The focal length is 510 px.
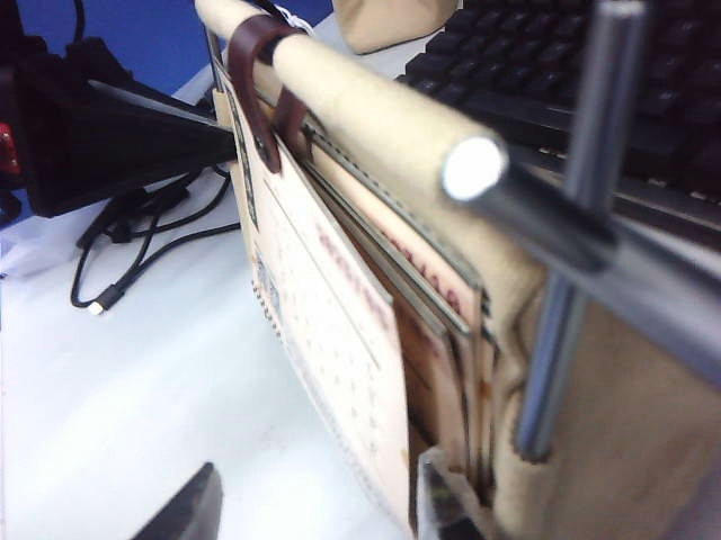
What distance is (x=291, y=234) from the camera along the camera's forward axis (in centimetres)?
15.7

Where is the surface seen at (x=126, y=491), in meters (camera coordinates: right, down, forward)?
(-0.118, 0.110, 0.253)

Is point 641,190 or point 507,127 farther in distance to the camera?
point 507,127

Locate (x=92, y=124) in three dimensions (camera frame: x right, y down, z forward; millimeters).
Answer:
(-108, -57, 204)

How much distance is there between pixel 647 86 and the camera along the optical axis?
8.20 inches

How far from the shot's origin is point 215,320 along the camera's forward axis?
30.4cm

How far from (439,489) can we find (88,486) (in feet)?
0.817

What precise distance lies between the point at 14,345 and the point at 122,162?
0.261m

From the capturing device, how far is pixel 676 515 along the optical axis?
5.87 inches

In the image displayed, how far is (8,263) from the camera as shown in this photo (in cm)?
42.5

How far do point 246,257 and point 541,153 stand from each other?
0.188 metres

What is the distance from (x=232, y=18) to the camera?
0.466ft

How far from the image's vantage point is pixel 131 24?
1.409 feet

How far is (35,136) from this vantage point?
19.3 cm

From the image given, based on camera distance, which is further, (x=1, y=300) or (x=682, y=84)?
(x=1, y=300)

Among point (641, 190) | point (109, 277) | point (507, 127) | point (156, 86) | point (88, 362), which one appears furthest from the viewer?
point (156, 86)

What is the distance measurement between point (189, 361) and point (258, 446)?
0.081 m
